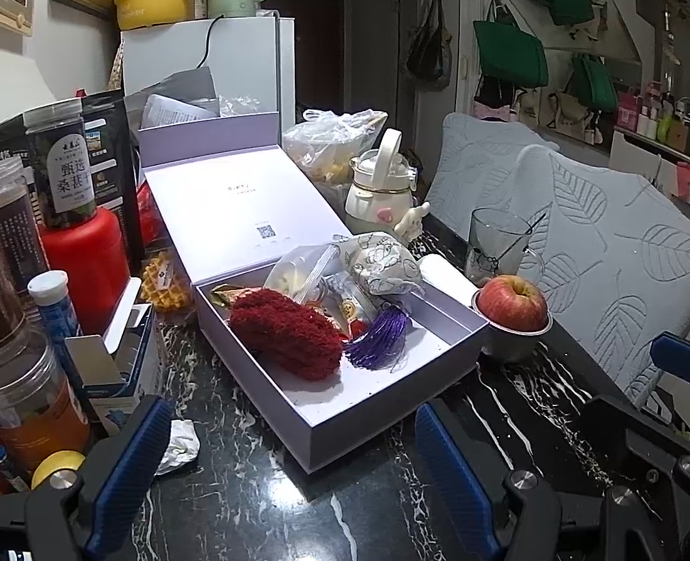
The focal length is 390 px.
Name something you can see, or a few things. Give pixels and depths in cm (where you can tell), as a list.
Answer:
- purple tassel (381, 341): 38.2 cm
- metal cup (510, 346): 37.4 cm
- red bottle (84, 262): 28.7 cm
- printed cloth pouch (381, 256): 39.9 cm
- open lilac box (391, 413): 30.8 cm
- crumpled white tissue (178, 444)

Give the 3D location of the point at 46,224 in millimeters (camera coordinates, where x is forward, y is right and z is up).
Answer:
(272, -269, 56)

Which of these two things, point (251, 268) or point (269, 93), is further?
point (269, 93)

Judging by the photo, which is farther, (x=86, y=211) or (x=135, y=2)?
(x=135, y=2)

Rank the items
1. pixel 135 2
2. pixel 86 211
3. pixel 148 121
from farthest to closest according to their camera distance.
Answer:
pixel 135 2, pixel 148 121, pixel 86 211

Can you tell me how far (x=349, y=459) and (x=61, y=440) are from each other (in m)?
0.230

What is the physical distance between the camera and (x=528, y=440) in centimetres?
30.8

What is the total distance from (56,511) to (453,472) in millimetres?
93

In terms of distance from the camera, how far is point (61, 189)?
0.261 meters

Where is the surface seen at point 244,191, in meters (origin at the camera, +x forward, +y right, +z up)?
(0.496, -0.133, 0.120)

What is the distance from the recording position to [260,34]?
0.929 metres

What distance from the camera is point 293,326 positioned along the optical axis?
0.322 m

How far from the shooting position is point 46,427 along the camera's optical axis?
20.1cm

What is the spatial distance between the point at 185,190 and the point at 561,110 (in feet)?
8.111

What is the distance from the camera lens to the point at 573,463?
0.282 metres

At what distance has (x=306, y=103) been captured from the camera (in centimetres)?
366.0

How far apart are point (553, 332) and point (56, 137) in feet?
1.949

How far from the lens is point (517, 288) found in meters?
0.389
